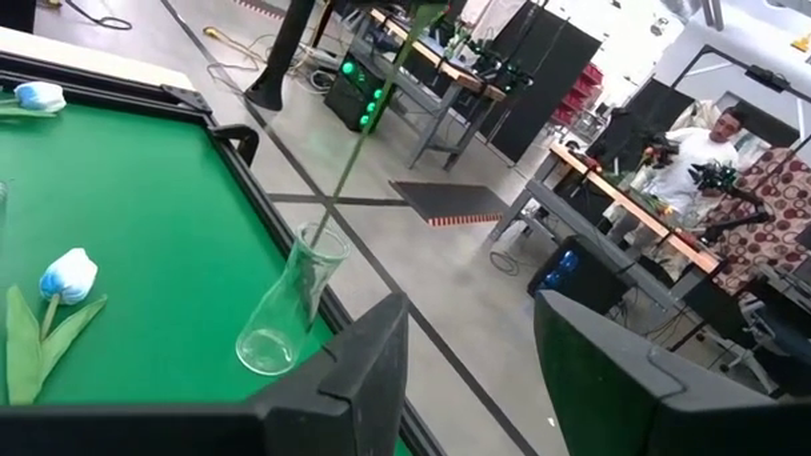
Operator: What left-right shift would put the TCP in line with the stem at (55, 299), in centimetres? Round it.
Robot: 30 centimetres to the left
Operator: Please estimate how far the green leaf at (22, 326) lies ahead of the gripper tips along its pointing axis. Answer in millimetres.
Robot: 169 millimetres
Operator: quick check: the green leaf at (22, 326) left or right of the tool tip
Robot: Left
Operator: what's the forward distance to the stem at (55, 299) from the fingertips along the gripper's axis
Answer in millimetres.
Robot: 203 millimetres
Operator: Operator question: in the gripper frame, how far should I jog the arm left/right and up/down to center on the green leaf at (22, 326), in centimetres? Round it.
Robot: 30 centimetres to the left, 11 centimetres down
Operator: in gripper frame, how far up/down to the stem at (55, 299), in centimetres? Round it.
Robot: 11 centimetres down
